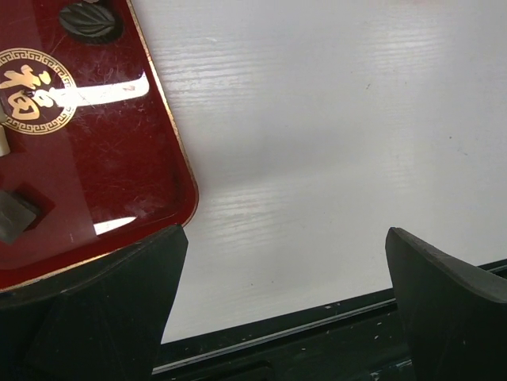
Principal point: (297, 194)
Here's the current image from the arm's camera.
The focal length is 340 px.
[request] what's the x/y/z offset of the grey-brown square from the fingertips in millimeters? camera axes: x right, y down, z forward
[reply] -184, -3, 69
